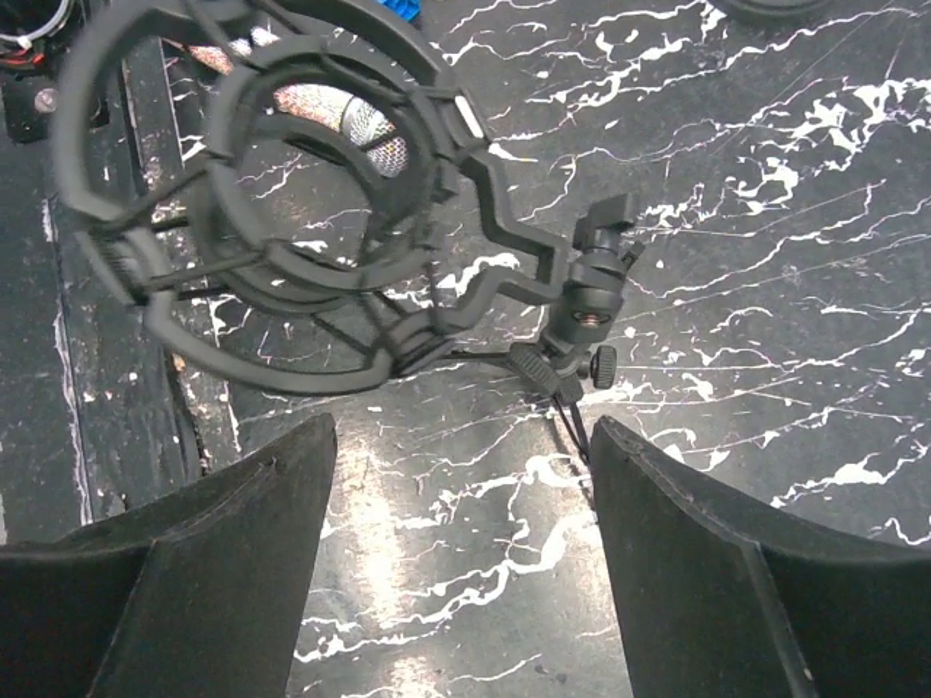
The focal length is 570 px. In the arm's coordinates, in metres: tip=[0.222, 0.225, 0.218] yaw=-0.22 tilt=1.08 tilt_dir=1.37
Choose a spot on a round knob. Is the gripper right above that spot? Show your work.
Round knob: at (605, 355)
Going straight down, the gripper lands at: (480, 459)
Gap right in the picture ~ 0.062 m
Gap up in the picture ~ 0.046 m
Picture right, in the arm's axes = (cos(yaw), sin(yaw)) = (cos(-0.22), sin(-0.22)) = (0.976, -0.218)
Picture up, in the arm's axes = (-sin(yaw), cos(yaw)) = (0.218, 0.976)
Move = gap right * picture right + gap up * picture up = 0.062 * (0.976, -0.218) + 0.046 * (0.218, 0.976) = (0.071, 0.031) m
New position = tip + move = (0.222, 0.225) + (0.071, 0.031) = (0.293, 0.256) m
Length of the move = sqrt(0.071**2 + 0.031**2) = 0.077 m
Lined up (within 0.02 m)? 0.077 >= 0.02, so no
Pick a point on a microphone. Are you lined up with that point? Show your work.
Microphone: at (328, 105)
Going straight down, the gripper lands at: (480, 459)
Gap right in the picture ~ -0.092 m
Gap up in the picture ~ 0.214 m
Picture right, in the arm's axes = (cos(yaw), sin(yaw)) = (cos(-0.22), sin(-0.22)) = (0.976, -0.218)
Picture up, in the arm's axes = (-sin(yaw), cos(yaw)) = (0.218, 0.976)
Move = gap right * picture right + gap up * picture up = -0.092 * (0.976, -0.218) + 0.214 * (0.218, 0.976) = (-0.043, 0.229) m
New position = tip + move = (0.222, 0.225) + (-0.043, 0.229) = (0.179, 0.454) m
Length of the move = sqrt((-0.043)**2 + 0.229**2) = 0.233 m
Lined up (within 0.02 m)? 0.233 >= 0.02, so no
